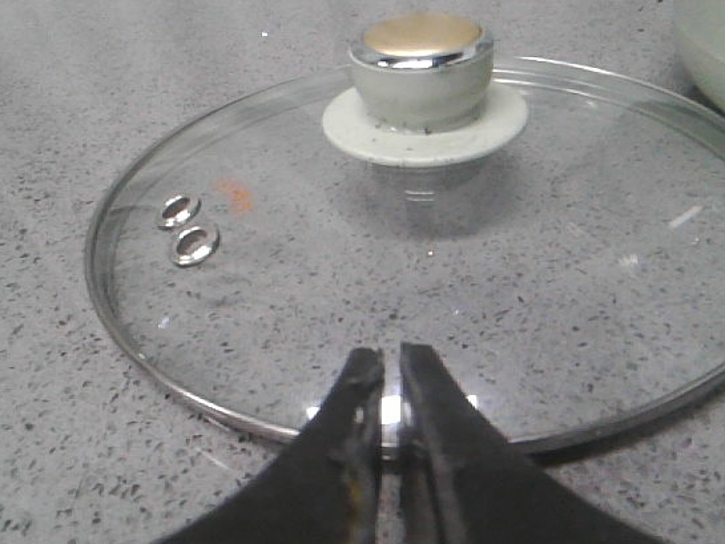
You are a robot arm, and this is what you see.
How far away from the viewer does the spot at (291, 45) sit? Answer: 41.0 cm
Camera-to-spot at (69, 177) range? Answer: 29.0 cm
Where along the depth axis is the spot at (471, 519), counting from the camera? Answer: 6.2 cm
